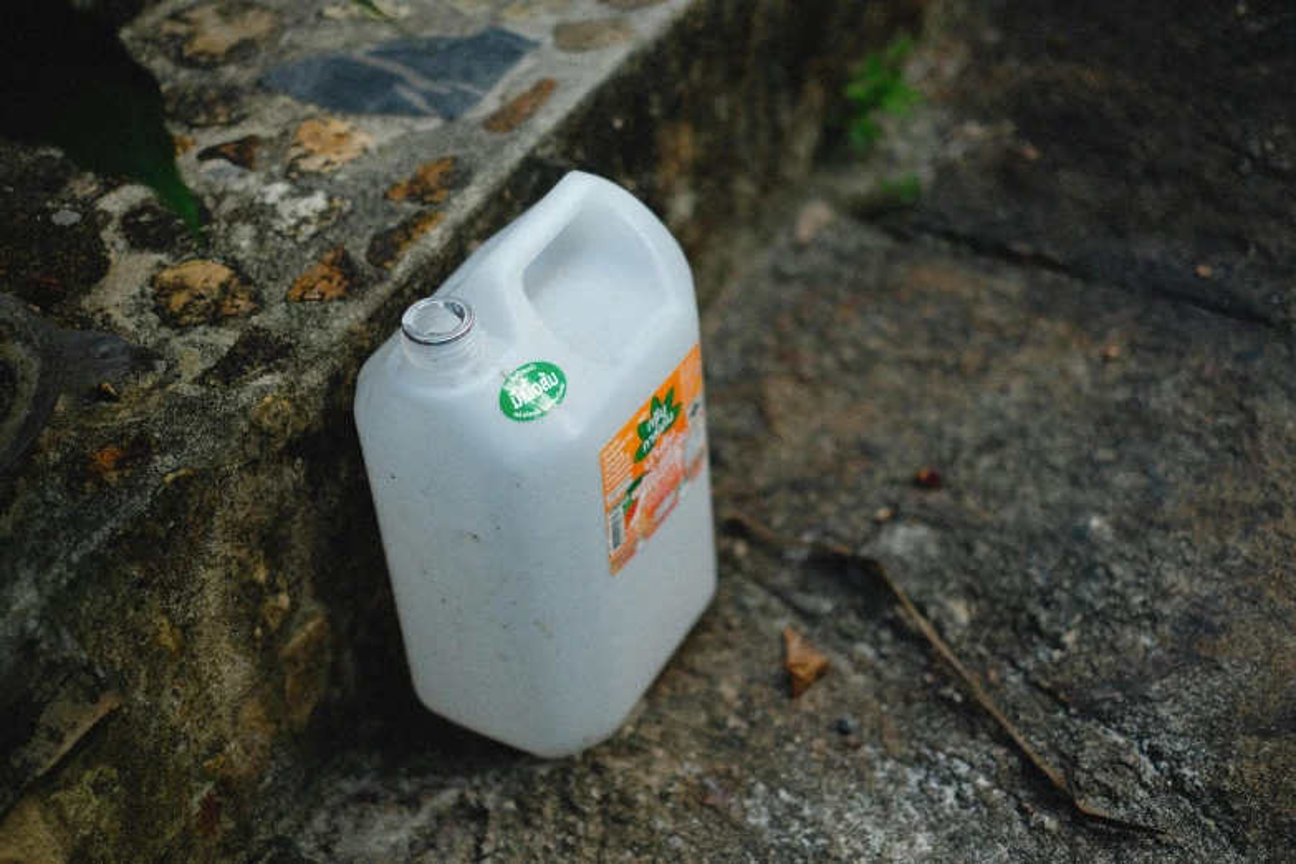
depth at the jug handle (mm)	824
more remote of the thin twig and the jug spout neck	thin twig
d(the white plastic jug near (545, 470), the jug spout neck near (441, 338)) (mm)	75
the thin twig near (945, 656) to the orange product label near (654, 459) dist (mm)	213
range to the point at (335, 126) (mm)	971
estimated depth of the point at (1280, 623) (mm)	890
depth reading for the orange product label (mm)	845
the white plastic jug camera range (mm)	775
